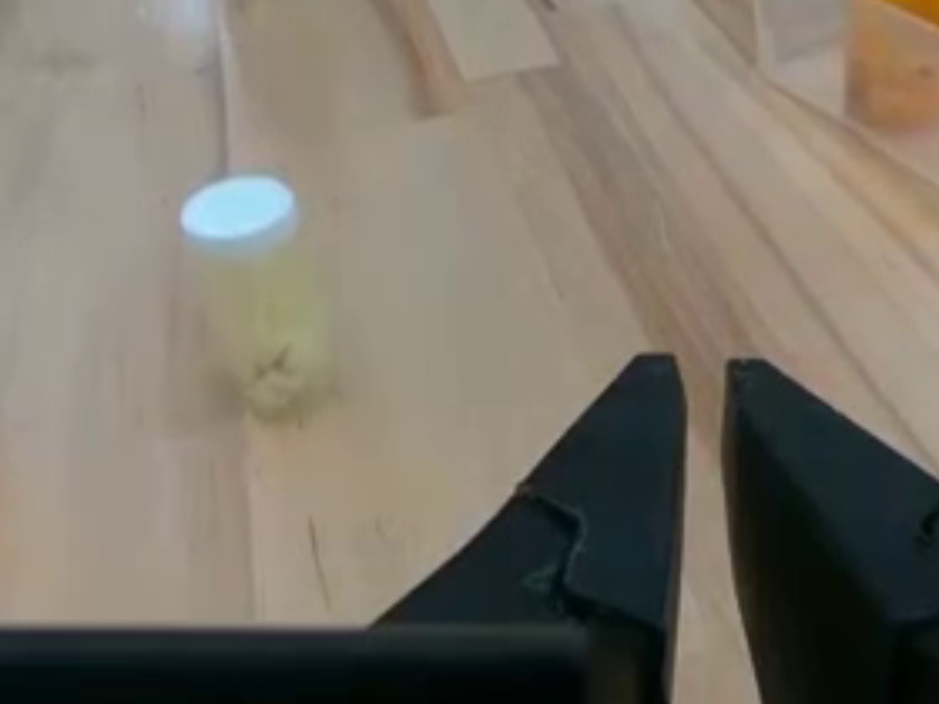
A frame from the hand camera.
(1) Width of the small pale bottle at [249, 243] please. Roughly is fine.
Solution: 3 cm
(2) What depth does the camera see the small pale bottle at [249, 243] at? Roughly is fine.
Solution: 26 cm
